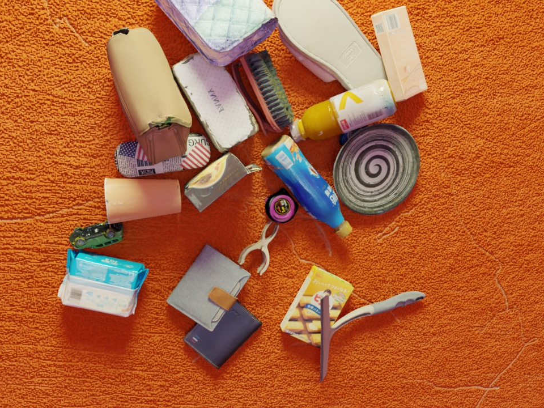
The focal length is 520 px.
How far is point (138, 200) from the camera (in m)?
0.854
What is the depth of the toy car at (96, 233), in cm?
90.0
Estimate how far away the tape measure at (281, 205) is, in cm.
95.7
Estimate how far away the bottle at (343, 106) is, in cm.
91.9
